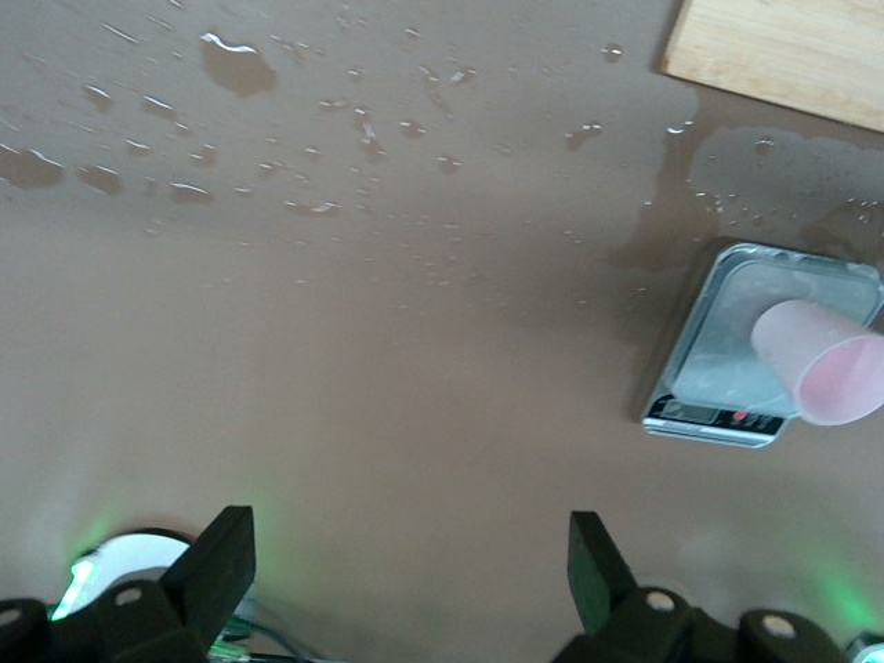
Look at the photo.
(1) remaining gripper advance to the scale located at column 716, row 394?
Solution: approximately 32.4 centimeters
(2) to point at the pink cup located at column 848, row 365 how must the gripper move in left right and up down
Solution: right 32.4 centimeters / up 1.8 centimeters
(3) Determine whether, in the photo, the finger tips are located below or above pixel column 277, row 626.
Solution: above
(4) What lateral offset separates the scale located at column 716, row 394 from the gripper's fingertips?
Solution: right 25.7 centimeters
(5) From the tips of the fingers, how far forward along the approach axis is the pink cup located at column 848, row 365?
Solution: approximately 25.3 centimeters
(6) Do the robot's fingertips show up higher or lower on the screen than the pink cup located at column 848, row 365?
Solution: lower
